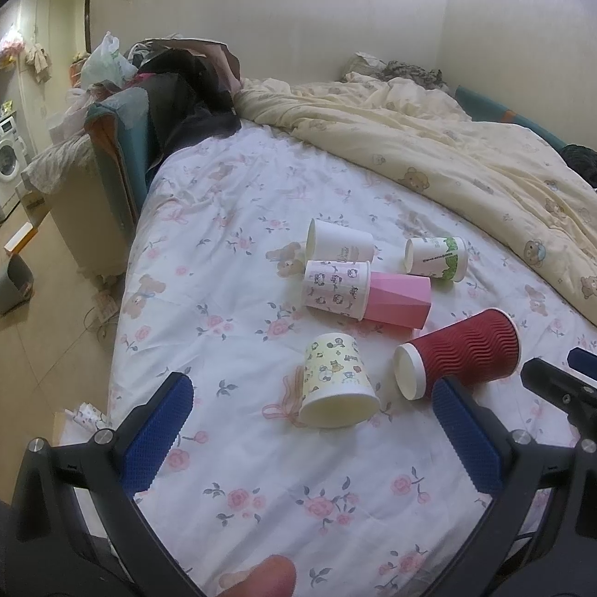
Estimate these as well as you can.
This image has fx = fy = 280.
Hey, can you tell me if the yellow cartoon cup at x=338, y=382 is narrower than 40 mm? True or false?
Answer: False.
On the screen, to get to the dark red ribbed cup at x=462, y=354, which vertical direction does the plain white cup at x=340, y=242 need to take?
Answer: Down.
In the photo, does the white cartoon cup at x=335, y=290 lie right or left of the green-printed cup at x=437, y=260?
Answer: Left.
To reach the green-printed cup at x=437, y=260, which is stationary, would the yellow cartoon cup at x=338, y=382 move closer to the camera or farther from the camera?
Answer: Farther.
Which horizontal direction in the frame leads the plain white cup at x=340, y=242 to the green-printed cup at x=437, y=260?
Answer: Right.
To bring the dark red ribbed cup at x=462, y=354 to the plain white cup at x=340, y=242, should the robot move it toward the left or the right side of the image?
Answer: Left.
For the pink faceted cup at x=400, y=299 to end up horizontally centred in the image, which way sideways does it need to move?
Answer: Left.
